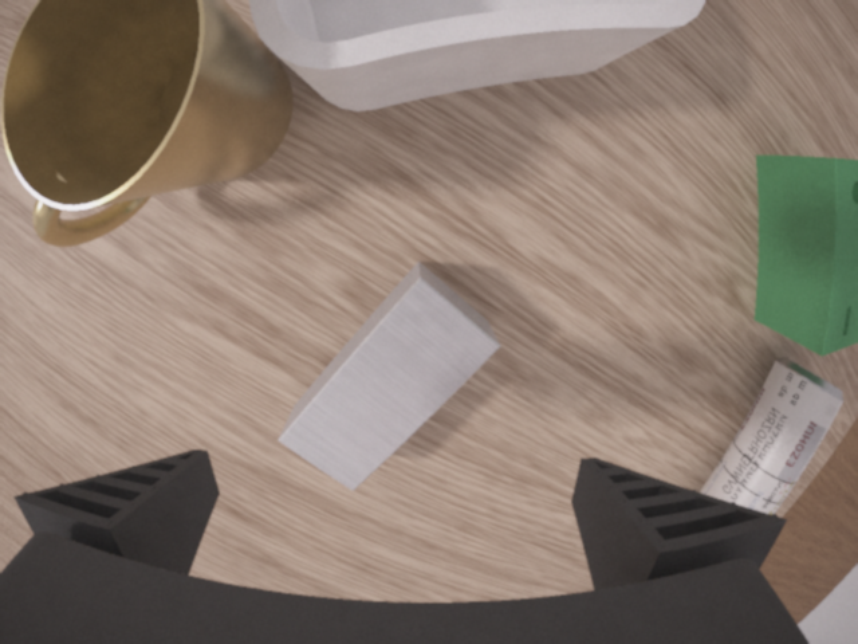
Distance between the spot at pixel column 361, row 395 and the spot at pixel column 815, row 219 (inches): 8.8
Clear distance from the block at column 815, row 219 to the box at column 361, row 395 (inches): 6.3
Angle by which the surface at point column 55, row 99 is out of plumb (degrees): 2
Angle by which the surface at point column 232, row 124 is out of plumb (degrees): 2
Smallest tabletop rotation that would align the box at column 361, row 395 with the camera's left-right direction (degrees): 48
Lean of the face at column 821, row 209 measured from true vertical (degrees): 0
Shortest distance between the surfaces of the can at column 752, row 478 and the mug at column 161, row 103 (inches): 11.1
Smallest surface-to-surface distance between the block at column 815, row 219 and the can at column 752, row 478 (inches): 0.8
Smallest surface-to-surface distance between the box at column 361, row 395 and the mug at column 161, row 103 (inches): 3.0
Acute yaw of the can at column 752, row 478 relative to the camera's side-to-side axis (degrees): 71
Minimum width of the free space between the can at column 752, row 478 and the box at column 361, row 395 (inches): 6.8
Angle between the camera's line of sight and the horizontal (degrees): 71
